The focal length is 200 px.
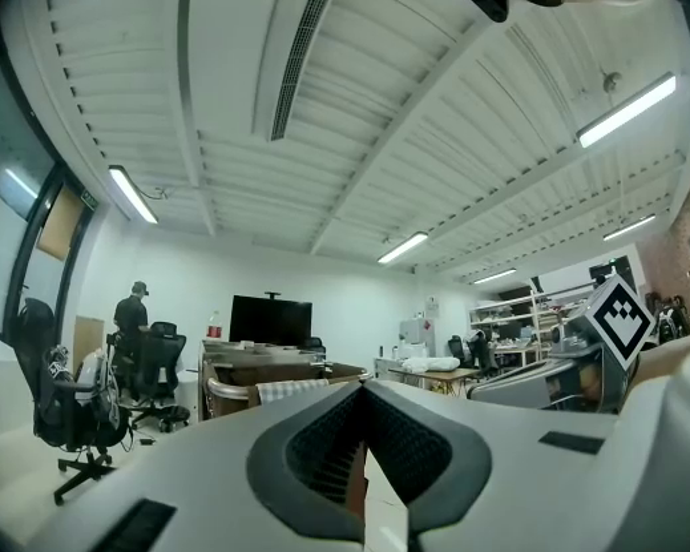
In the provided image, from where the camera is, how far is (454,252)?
4183 millimetres

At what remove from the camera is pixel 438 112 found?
1365mm

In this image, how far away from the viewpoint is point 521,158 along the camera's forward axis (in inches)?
63.40

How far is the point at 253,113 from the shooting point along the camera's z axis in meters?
1.192

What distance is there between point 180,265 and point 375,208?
3363 mm

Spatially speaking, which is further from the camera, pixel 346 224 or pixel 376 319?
pixel 376 319

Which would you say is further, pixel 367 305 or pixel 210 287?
pixel 367 305

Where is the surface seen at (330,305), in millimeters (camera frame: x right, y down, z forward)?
(-285, 562, 3833)

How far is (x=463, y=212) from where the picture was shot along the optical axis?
2736 mm

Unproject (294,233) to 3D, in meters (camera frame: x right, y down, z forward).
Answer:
(-0.933, -0.781, 3.625)

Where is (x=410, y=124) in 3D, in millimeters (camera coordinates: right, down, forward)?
(515, -1261, 1375)

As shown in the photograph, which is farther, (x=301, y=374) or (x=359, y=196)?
(x=359, y=196)

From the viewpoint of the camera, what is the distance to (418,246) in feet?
12.466

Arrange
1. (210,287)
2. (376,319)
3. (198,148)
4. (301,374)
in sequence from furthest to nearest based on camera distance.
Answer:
(376,319)
(210,287)
(198,148)
(301,374)

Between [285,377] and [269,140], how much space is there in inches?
65.94

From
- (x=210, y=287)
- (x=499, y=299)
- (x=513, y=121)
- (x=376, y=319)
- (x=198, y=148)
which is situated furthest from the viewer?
(x=499, y=299)

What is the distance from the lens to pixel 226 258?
331.5cm

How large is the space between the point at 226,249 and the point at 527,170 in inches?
185.64

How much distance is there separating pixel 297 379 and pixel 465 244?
4248 millimetres

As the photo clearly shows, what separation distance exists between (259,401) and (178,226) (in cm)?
408.2

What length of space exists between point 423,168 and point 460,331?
4.681 meters

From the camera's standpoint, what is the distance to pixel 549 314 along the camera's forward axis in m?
3.445

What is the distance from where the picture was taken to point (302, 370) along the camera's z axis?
0.681 metres
